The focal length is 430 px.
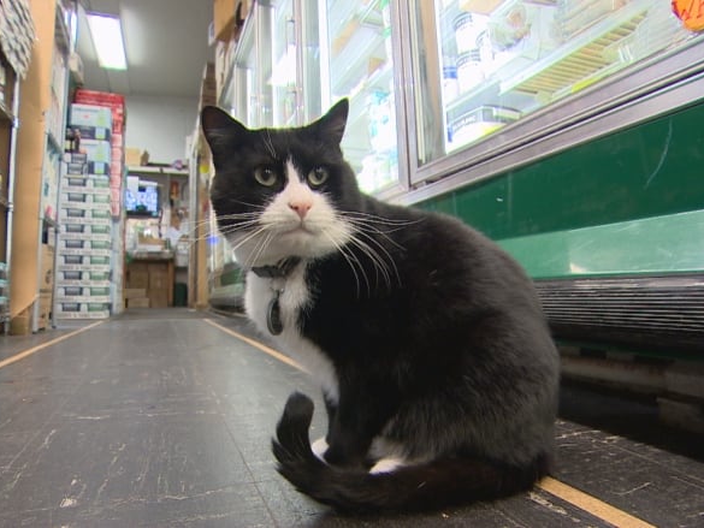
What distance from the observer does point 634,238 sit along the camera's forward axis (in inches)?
40.1

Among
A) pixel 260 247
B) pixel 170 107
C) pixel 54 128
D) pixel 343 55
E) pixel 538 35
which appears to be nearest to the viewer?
pixel 260 247

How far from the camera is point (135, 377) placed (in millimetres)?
1457

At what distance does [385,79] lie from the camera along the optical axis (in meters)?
2.36

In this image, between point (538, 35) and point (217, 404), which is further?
point (538, 35)

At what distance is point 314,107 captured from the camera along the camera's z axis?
2930 millimetres

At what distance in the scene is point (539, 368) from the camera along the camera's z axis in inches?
27.3

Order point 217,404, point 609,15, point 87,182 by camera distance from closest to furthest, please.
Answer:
point 217,404 < point 609,15 < point 87,182

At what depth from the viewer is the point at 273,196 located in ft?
2.49

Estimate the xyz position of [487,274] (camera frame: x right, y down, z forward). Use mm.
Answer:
(224, 18, 754)

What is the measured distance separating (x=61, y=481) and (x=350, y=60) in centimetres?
268

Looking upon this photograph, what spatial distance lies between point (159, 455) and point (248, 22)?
434cm

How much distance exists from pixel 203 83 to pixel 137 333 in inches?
190

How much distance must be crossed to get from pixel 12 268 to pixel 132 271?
19.1 ft

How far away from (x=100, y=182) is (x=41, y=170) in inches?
63.9

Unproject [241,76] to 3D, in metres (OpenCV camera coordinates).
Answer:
(-1.28, -2.15, 4.84)

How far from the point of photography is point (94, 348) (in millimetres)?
2176

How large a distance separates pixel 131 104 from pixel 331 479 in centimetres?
1130

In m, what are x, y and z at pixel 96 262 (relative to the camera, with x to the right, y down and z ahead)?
(-2.86, -0.01, 4.58)

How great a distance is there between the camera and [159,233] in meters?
8.90

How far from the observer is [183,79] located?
30.1ft

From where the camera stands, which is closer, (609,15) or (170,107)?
(609,15)

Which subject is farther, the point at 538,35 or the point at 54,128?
the point at 54,128
